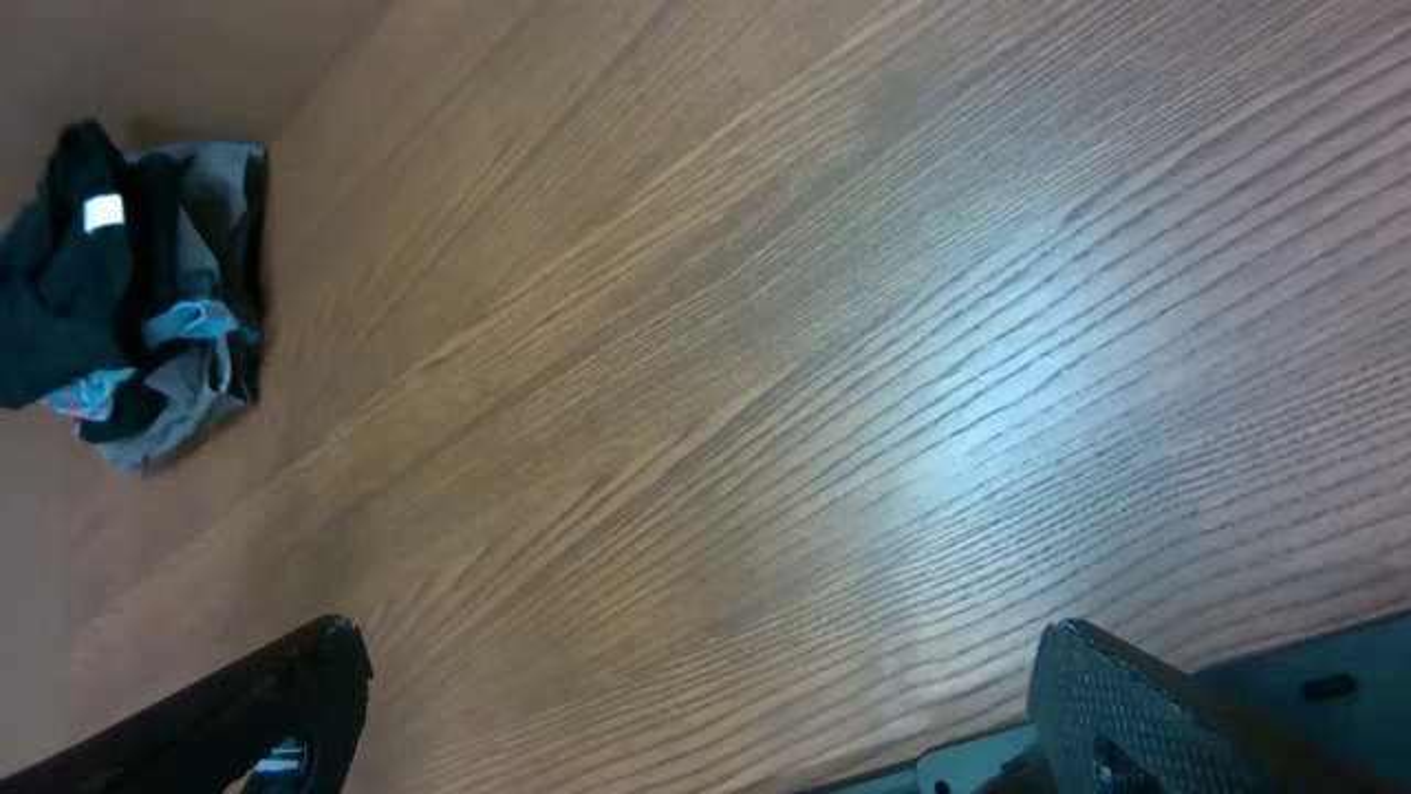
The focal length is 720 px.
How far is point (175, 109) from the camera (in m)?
0.70
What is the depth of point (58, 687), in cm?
84.5
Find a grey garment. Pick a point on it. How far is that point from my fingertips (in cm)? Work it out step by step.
Where the fingertips would meet: pixel (697, 657), depth: about 9.5 cm
Grey garment: pixel (188, 378), depth: about 68.0 cm
Forward = object depth - fingertip depth = 68.0 - 9.5 = 58.5 cm
Right of the fingertips: about -49.0 cm
Down from the fingertips: about -5.0 cm
Distance = sqrt(forward^2 + right^2 + down^2) = sqrt(58.5^2 + (-49.0)^2 + (-5.0)^2) = 76.5 cm
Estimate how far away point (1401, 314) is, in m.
0.27
